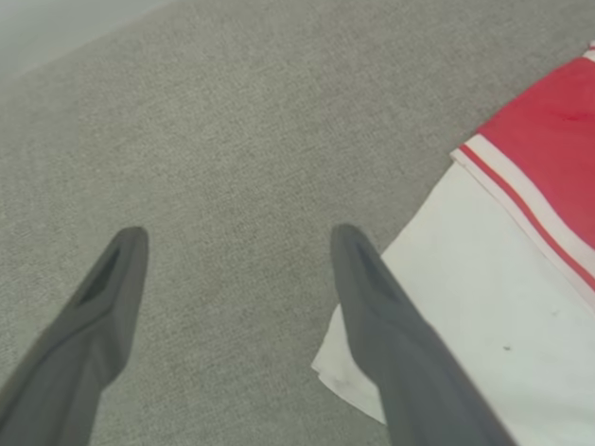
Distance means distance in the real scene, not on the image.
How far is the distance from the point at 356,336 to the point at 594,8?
27.3cm

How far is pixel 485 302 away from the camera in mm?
221

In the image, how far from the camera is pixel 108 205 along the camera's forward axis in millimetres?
259

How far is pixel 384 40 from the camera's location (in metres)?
0.27

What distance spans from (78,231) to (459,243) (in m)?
0.20

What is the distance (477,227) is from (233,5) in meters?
0.21

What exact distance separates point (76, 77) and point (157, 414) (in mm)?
226

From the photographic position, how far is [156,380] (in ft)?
0.74

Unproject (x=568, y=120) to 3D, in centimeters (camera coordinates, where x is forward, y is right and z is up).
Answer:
(23.8, 13.5, 5.1)

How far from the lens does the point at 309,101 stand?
0.867ft

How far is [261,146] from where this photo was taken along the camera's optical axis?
0.26 metres

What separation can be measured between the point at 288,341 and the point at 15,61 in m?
0.46

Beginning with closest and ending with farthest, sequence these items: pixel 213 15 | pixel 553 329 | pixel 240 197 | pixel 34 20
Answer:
pixel 553 329
pixel 240 197
pixel 213 15
pixel 34 20

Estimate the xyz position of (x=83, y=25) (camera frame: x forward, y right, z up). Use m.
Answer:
(0.469, -0.229, 0.212)

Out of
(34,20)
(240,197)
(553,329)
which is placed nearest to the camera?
(553,329)

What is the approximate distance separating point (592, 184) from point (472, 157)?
55mm

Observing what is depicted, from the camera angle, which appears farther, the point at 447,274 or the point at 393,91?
the point at 393,91

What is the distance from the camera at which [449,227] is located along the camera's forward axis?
0.23 metres

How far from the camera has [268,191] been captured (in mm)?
249

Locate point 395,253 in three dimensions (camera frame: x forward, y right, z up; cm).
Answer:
(23.1, 4.7, -1.5)

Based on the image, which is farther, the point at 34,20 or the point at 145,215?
the point at 34,20

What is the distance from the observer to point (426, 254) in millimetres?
230

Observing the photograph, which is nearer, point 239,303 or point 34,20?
point 239,303
